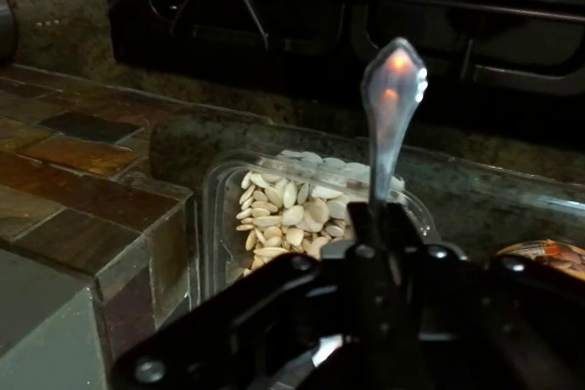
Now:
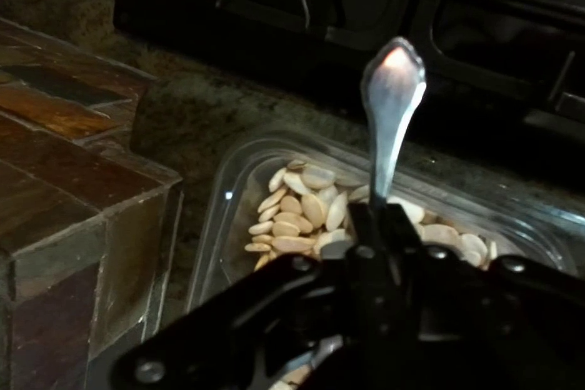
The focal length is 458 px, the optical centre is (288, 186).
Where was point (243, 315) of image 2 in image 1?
on the gripper
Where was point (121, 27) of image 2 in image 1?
[121, 60]
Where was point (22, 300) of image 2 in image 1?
[107, 300]
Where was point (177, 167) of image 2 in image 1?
[187, 184]
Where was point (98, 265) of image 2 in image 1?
[148, 267]
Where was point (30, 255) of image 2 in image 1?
[106, 272]
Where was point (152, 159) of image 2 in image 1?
[169, 181]
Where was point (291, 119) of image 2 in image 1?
[259, 141]
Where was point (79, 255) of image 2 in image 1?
[134, 264]
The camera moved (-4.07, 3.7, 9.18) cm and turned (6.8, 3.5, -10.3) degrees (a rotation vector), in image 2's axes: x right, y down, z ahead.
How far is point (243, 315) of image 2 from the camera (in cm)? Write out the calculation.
In image 1: it moves with the camera, so can't triangulate
Depth: about 10.0 cm
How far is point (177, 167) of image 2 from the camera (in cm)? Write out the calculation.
In image 1: (187, 184)
Lens distortion: small
With the camera's turn undone = (187, 184) rotated by (-6.8, -3.5, 10.3) degrees = (154, 218)
Shift in y = 218 - 167 = 51 px
Pixels from centre = 218 - 186 = 32 px
Depth = (focal length * move down - pixels from centre * move ahead) / shift = (458 * 3.7 - 32 * 9.18) / 51 = (1694.6 - 293.76) / 51 = 1400.84 / 51 = 27.5 cm
